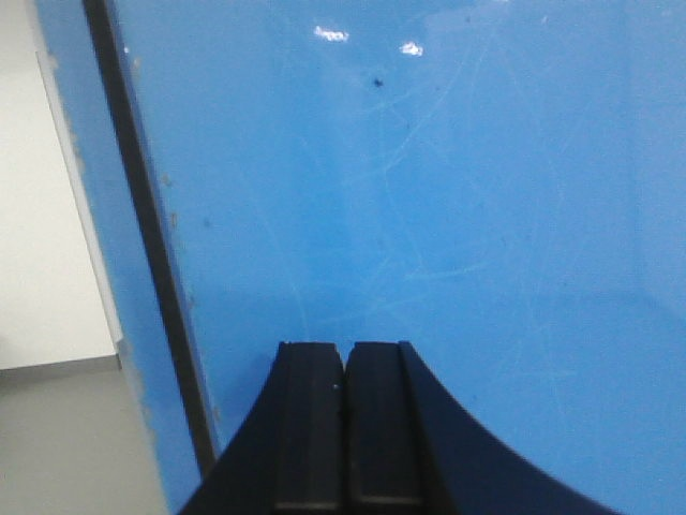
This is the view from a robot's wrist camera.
How far do you reckon point 536,438 is from point 614,175 in millimetres? A rough figure will do. Leave out the unit. 76
Tell me how far into the scene point 614,175 sits, measured from the camera. Measure in millimetres. A rough figure will do. Leave out the unit. 132
Where along the depth axis is point 237,143, counting from the camera in millimetres? A rough figure will do. Leave out the unit. 124
Estimate the distance from the camera to point 536,438. Measure in millimetres. A rough figure will do. Leave out the unit. 151
Point 228,62 is how far from point 532,296 in millimetres? A rough figure will do. Leave out the unit. 94
need distance point 237,143 to point 302,361
Measure in millimetres. A rough figure will do. Leave out the unit. 53
